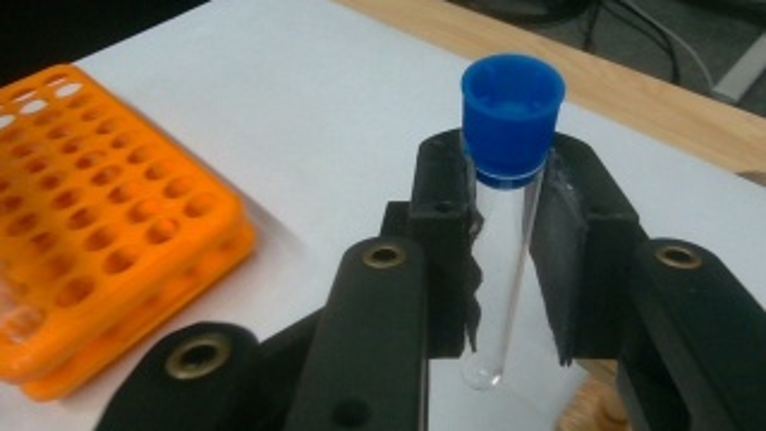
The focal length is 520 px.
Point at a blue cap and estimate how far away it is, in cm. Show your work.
Location: (511, 85)
Endpoints: (513, 53), (513, 185)
Apparent size = 185 − 53 = 132 px
Real size ≈ 2.0 cm
Distance from the camera = focal length × real size / apparent size = 520 × 2.0 / 132 = 7.9 cm
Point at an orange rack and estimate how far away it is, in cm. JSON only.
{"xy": [89, 209], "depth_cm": 28.7}
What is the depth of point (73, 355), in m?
0.246
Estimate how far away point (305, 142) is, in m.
0.390
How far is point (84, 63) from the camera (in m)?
0.492
